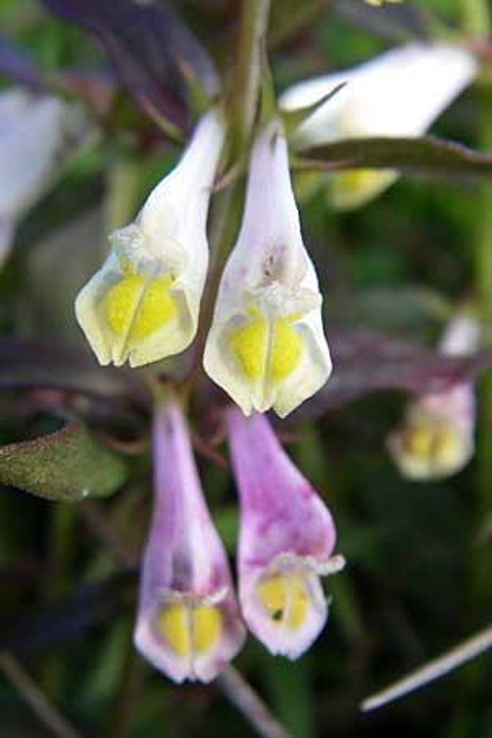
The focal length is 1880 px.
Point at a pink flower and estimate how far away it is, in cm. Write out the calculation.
Location: (184, 568)
Opposite edges: (171, 400), (194, 679)
Size in pixels = √((194 - 171)² + (679 - 400)²) = 280 px
Real size ≈ 1.6 cm
Depth = focal length · real size / size in pixels = 1880 · 1.6 / 280 = 10.7 cm
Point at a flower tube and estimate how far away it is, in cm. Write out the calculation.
Location: (268, 296)
Opposite edges: (268, 407), (274, 122)
Size in pixels = √((274 - 268)² + (407 - 122)²) = 285 px
Real size ≈ 1.6 cm
Depth = focal length · real size / size in pixels = 1880 · 1.6 / 285 = 10.6 cm
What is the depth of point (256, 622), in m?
0.109
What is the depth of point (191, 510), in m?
0.111
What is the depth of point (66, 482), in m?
0.104
